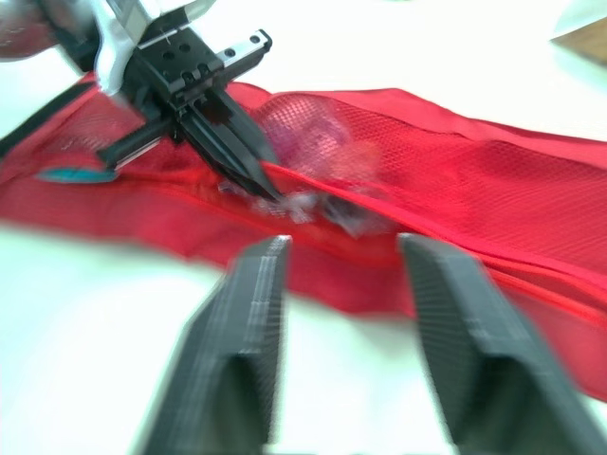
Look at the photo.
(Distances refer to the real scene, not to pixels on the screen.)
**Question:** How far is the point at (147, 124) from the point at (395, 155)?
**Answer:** 0.150 m

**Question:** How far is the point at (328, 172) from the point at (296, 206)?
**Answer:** 0.031 m

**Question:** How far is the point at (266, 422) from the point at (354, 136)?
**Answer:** 0.200 m

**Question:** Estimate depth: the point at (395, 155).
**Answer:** 0.236 m

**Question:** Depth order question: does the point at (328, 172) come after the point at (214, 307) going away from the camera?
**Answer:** yes

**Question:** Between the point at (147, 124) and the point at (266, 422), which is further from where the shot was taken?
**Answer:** the point at (147, 124)

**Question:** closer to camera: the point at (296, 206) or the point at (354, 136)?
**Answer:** the point at (296, 206)

